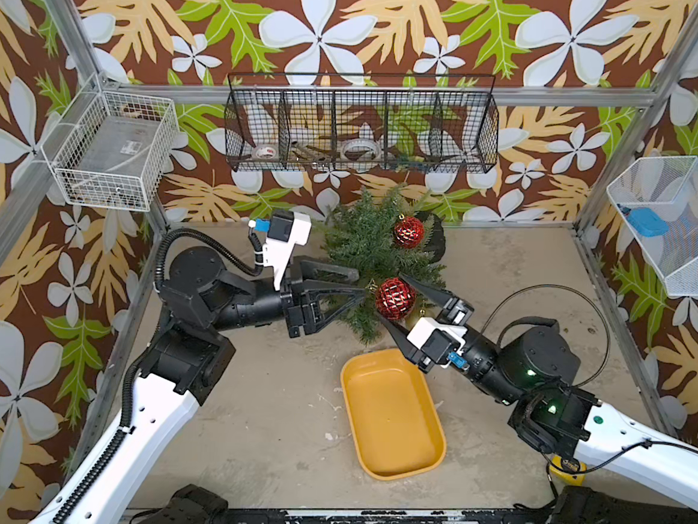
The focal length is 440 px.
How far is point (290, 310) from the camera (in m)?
0.511
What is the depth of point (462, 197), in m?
1.207
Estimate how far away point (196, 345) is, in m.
0.506
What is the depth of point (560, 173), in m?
1.141
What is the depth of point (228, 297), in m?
0.504
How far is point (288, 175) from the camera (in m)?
1.148
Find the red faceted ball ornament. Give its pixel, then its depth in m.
(408, 232), 0.725 m
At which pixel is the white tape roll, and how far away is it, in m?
(357, 147), 1.007 m
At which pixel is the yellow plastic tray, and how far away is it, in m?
(379, 389), 0.916 m
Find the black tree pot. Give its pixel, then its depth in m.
(437, 241), 1.115 m
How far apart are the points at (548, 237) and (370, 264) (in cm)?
67.0
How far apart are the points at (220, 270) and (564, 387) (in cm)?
38.8
